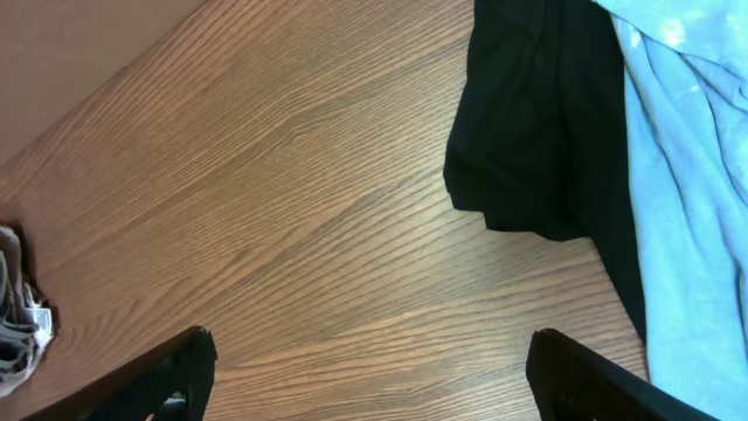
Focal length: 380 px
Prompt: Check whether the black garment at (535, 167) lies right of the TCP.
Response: yes

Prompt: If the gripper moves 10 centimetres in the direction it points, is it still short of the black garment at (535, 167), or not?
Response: yes

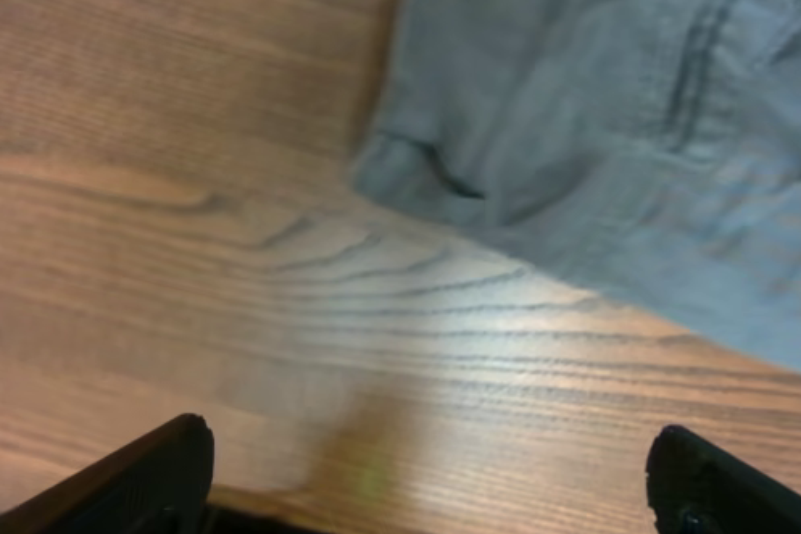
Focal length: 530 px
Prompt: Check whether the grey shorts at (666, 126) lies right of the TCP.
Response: yes

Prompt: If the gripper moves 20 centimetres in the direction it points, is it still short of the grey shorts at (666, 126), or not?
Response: no

